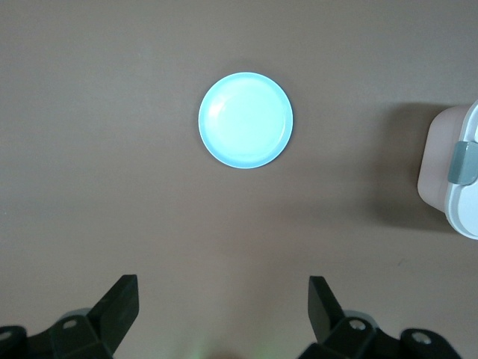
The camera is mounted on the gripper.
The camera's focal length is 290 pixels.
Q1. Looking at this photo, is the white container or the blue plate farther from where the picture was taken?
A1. The blue plate

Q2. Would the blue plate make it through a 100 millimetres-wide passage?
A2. No

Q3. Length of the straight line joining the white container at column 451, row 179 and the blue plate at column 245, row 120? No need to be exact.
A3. 364 millimetres

